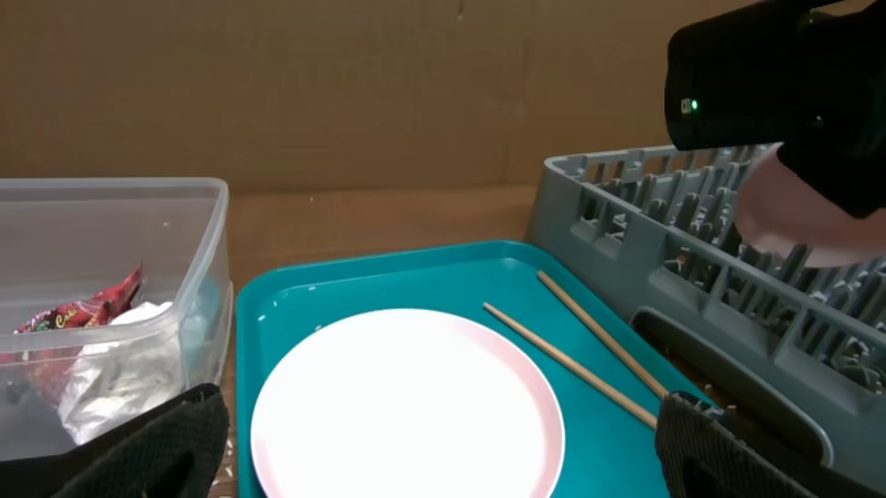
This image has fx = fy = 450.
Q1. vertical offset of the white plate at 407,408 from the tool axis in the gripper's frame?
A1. down 15.3 cm

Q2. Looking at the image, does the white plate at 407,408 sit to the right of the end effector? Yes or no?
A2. no

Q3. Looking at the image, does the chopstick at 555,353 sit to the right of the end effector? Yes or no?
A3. yes

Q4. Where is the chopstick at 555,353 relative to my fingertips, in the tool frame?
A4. right 8.8 cm, down 15.6 cm, forward 21.2 cm

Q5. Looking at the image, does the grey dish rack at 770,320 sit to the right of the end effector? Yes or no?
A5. yes

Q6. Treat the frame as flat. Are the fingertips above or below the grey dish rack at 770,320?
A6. below

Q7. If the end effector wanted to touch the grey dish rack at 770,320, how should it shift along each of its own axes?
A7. right 22.5 cm, down 10.6 cm, forward 18.4 cm

